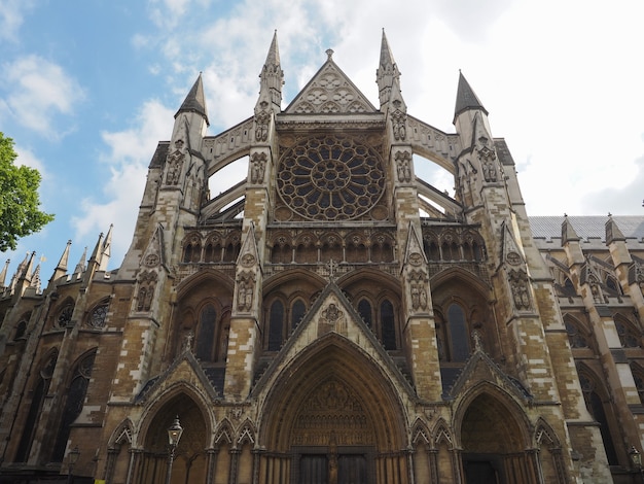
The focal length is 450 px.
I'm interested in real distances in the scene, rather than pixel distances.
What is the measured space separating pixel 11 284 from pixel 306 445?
31999mm

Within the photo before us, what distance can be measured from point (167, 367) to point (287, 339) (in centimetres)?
475

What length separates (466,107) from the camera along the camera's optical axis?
2231 centimetres

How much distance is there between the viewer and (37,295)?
28781 millimetres

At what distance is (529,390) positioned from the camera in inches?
602

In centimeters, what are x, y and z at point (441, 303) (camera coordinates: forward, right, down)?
(1839, 491, 251)

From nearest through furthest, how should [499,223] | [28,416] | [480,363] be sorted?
[480,363] < [499,223] < [28,416]

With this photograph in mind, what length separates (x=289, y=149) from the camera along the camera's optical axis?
22734 mm

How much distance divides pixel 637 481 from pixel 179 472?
21.0 m

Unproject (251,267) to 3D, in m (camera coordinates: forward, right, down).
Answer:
(17.36, -2.72, 0.97)

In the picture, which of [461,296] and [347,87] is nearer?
[461,296]

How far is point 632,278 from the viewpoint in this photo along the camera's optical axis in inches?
1104

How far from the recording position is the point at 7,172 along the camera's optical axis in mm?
16109

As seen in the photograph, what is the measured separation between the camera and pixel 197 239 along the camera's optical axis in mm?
19250

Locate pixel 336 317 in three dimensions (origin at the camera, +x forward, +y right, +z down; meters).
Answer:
(16.38, 0.54, 2.76)

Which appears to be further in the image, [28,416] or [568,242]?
[568,242]

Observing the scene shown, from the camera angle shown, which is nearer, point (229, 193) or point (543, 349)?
point (543, 349)

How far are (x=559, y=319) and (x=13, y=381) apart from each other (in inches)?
1077

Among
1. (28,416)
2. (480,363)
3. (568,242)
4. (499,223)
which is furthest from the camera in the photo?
(568,242)

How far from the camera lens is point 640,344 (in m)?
26.6

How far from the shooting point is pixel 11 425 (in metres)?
22.0

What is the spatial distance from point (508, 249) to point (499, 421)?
6.31 meters

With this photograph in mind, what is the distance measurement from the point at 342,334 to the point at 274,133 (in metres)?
11.3
